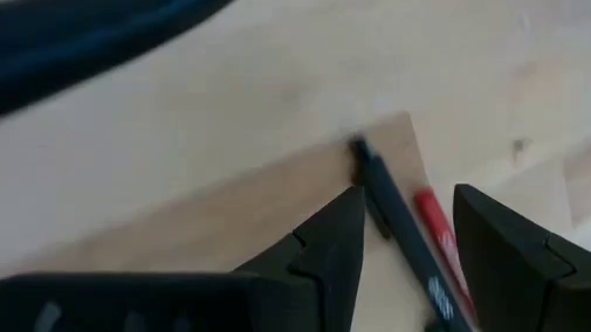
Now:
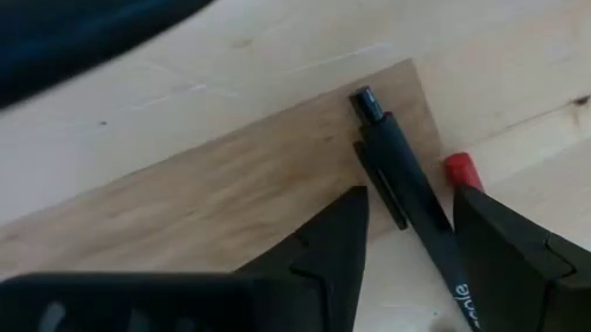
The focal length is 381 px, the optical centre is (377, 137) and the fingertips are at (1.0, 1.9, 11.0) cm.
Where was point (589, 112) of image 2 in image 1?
[522, 154]
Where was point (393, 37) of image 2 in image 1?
[389, 96]
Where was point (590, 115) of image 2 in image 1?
[523, 155]
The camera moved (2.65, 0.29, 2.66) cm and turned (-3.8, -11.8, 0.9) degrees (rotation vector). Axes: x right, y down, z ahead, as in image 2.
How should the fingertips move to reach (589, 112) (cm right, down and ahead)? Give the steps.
Match in image 1: (522, 154)
Lens distortion: small
Corrected for the turn = (522, 154) rotated by (3.8, 11.8, -0.9) degrees = (621, 126)
Disparity in x = 621 - 589 = 32 px
Pixels from centre = 621 - 377 = 244 px
Depth = (focal length * move right - pixels from centre * move ahead) / disparity = (381 * 2.65 - 244 * 2.66) / 32 = (1009.65 - 649.04) / 32 = 360.61 / 32 = 11.3 cm
Right of the camera = (x - centre x) * depth / focal length = (589 - 377) * 11.3 / 381 = 6.3 cm
Down from the camera = (y - centre y) * depth / focal length = (112 - 137) * 11.3 / 381 = -0.7 cm
Offset = (right, down, depth) - fingertips = (6.3, -0.7, 11.3) - (1.0, 1.9, 11.0) = (5.3, -2.6, 0.3) cm
Between the fingers? no
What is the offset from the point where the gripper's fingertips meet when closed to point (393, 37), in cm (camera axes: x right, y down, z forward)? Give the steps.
Match in image 1: (389, 96)
Lens distortion: small
Corrected for the turn = (389, 96) rotated by (3.8, 11.8, -0.9) degrees = (469, 68)
Disparity in x = 469 - 393 = 76 px
Pixels from centre = 469 - 377 = 92 px
Depth = (focal length * move right - pixels from centre * move ahead) / disparity = (381 * 2.65 - 92 * 2.66) / 76 = (1009.65 - 244.72) / 76 = 764.93 / 76 = 10.1 cm
Right of the camera = (x - centre x) * depth / focal length = (393 - 377) * 10.1 / 381 = 0.4 cm
Down from the camera = (y - centre y) * depth / focal length = (37 - 137) * 10.1 / 381 = -2.7 cm
Offset = (right, down, depth) - fingertips = (0.4, -2.7, 10.1) - (1.0, 1.9, 11.0) = (-0.6, -4.6, -0.9) cm
Between the fingers? no
